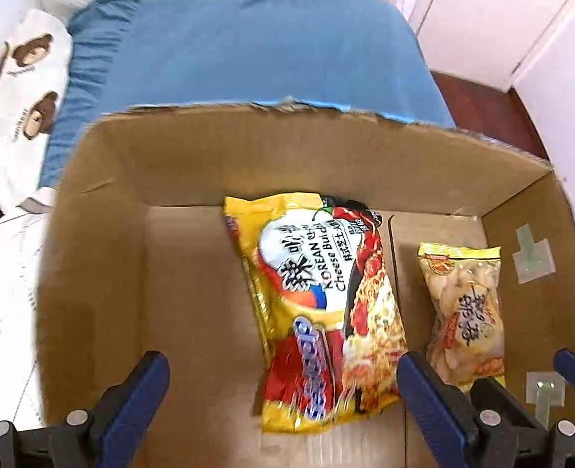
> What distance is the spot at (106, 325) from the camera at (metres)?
0.154 m
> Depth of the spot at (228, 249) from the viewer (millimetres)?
218 mm
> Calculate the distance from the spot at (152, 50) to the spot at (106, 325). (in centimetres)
93.6 cm
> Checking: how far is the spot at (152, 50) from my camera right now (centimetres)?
77.6 cm
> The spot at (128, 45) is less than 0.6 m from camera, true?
no
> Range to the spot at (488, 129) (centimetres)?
145.8 cm
